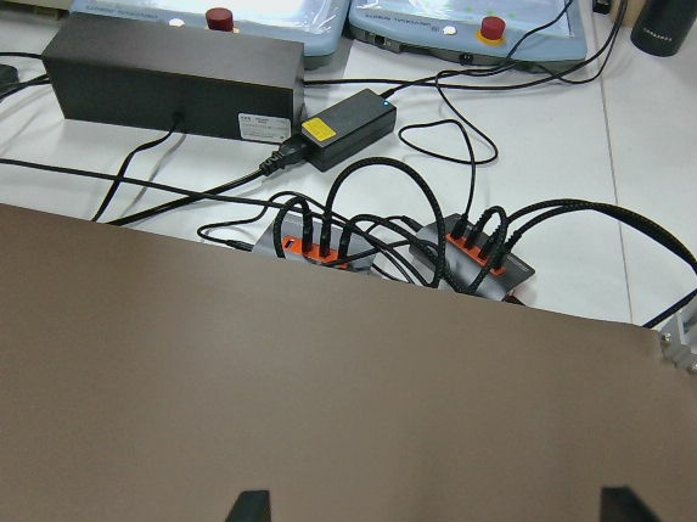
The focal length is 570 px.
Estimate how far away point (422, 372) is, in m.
0.35
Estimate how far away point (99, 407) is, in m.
0.31
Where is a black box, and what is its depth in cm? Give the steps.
Location: (123, 72)
Endpoints: (166, 129), (179, 29)
Size in the image = √((179 - 166)² + (129 - 29)²) = 101 px
Actual size ≈ 9.3 cm
Depth = focal length · actual size / size in the image = 570 · 9.3 / 101 = 52.5 cm
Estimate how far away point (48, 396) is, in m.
0.31
